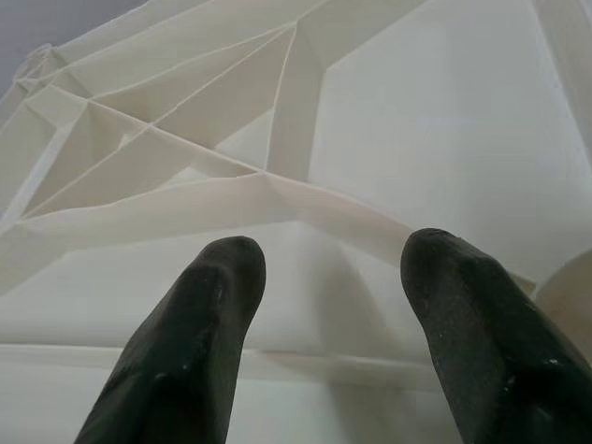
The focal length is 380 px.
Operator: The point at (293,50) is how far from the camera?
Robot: 0.205 meters
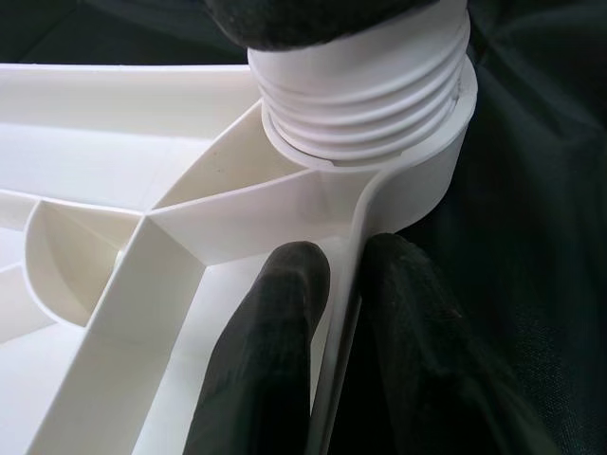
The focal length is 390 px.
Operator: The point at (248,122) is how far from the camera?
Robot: 0.133 meters
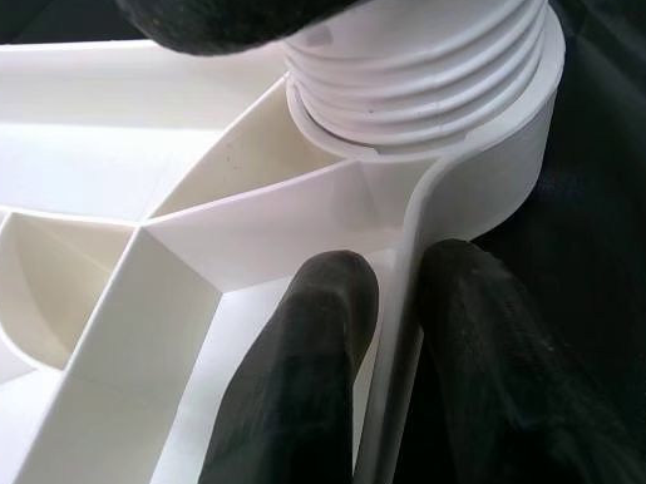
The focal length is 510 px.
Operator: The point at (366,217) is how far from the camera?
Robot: 0.119 meters
